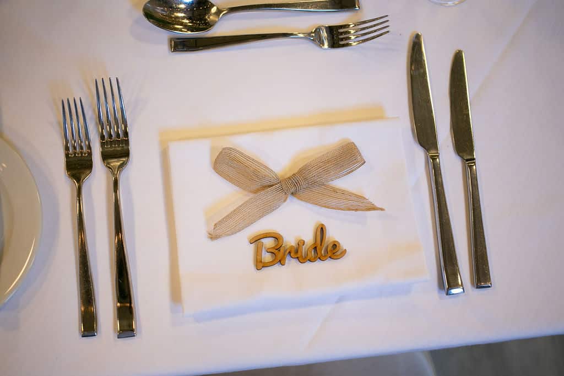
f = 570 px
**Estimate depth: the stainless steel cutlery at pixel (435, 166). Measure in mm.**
Approx. 472 millimetres.

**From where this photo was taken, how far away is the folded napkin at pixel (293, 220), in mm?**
Approx. 446 millimetres.

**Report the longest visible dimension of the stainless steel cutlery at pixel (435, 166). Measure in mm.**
Approx. 217 millimetres.

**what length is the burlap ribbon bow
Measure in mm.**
Approx. 129 millimetres.

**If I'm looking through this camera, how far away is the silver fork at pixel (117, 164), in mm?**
Approx. 467 millimetres.

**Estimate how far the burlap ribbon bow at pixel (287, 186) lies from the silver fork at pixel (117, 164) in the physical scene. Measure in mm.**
Approx. 144 millimetres.

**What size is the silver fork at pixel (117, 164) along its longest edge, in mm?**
Approx. 206 millimetres.

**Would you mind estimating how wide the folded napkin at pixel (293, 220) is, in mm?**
Approx. 185 millimetres.

